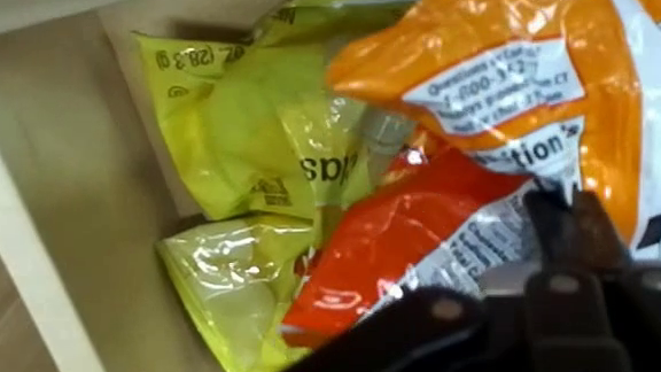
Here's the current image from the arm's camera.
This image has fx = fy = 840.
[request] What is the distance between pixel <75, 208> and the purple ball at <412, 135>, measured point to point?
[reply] I can't find the purple ball in this picture.
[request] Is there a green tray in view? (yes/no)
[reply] No.
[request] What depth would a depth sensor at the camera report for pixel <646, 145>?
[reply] 0.159 m.
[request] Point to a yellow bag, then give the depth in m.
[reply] <245, 108>, 0.266 m
